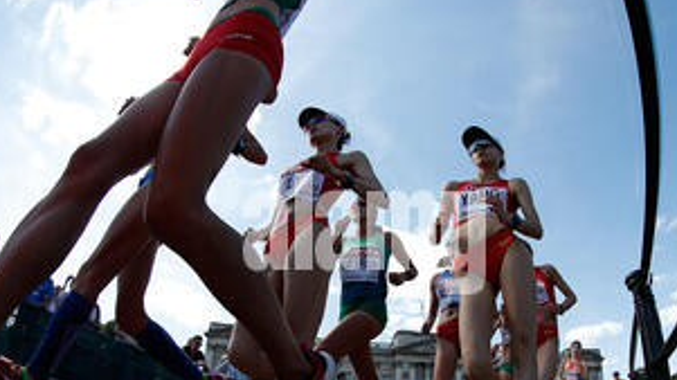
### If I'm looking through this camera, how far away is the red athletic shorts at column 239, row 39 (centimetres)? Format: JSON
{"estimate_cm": 143.7}

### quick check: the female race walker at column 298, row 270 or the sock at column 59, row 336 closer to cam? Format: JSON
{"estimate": "sock"}

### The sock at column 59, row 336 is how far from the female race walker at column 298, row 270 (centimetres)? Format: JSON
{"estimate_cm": 90.5}

